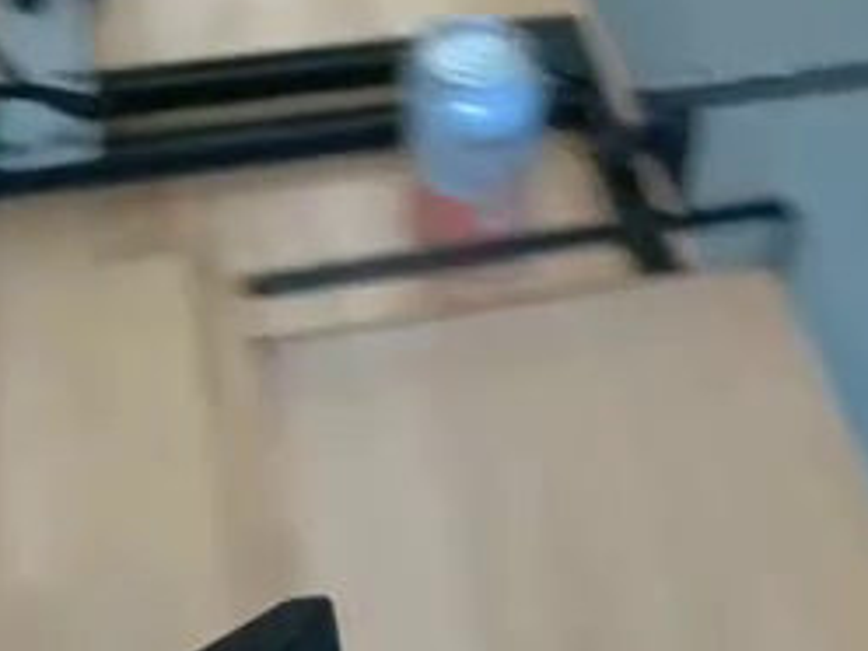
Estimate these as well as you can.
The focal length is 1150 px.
<question>With the gripper opened to 0.034 meters, will the canned beverage fit between the fingers?</question>
<answer>no</answer>
<question>Length of the canned beverage? In m, please.</question>
<answer>0.114</answer>
